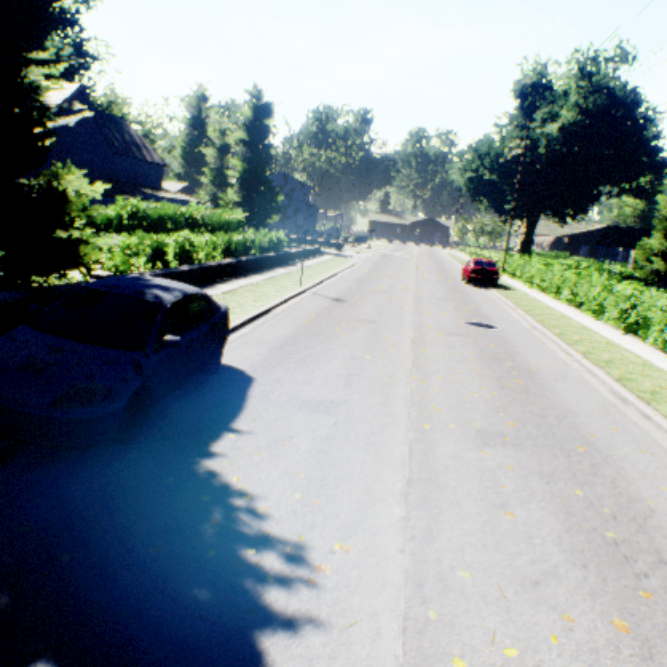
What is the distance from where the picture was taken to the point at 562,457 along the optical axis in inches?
298

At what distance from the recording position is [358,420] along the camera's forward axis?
7.88 metres

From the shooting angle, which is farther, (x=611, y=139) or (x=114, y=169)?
(x=611, y=139)

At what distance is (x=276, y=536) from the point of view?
480 cm

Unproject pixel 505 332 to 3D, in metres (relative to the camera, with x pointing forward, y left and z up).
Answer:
(17.11, -5.56, 0.06)

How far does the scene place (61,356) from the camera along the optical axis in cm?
578

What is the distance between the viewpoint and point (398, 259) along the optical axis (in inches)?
2000

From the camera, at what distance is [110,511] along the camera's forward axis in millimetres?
4806

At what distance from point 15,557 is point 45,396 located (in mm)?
1766

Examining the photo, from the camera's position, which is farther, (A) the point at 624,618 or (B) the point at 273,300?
(B) the point at 273,300

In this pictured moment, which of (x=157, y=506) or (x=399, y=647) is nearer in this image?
(x=399, y=647)

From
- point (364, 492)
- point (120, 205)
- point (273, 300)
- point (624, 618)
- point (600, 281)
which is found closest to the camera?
point (624, 618)

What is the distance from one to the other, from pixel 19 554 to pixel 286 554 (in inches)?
86.2

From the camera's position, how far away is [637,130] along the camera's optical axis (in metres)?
58.5

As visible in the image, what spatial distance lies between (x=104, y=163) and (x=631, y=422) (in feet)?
149

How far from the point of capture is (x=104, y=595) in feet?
12.5

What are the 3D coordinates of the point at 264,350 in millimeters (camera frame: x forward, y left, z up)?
(11187, 1557, -350)

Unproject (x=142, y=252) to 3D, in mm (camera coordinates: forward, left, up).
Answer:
(15505, 5986, 2534)

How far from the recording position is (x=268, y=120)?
177 ft

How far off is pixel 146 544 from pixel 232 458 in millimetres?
1799

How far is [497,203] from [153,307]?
196ft

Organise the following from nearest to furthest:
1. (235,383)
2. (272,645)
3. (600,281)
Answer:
1. (272,645)
2. (235,383)
3. (600,281)

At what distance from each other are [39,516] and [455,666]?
3692 millimetres
